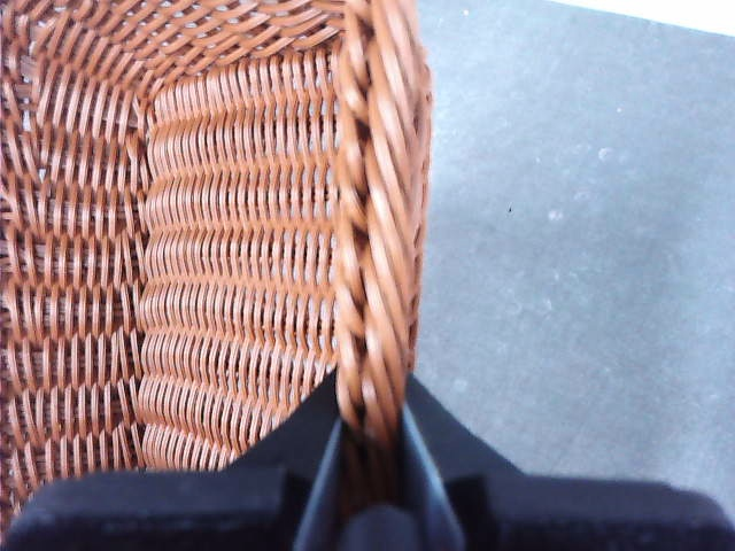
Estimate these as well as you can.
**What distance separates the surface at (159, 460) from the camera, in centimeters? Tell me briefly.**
The surface at (159, 460) appears at a camera distance of 20.9 centimeters.

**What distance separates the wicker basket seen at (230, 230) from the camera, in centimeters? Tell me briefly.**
The wicker basket seen at (230, 230) appears at a camera distance of 18.6 centimeters.

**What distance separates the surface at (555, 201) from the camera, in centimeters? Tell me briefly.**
The surface at (555, 201) appears at a camera distance of 48.2 centimeters.

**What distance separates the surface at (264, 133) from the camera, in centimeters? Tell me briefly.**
The surface at (264, 133) appears at a camera distance of 17.7 centimeters.

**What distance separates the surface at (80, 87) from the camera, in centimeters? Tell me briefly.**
The surface at (80, 87) appears at a camera distance of 19.6 centimeters.

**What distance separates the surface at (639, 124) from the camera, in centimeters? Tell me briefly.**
The surface at (639, 124) appears at a camera distance of 50.5 centimeters.

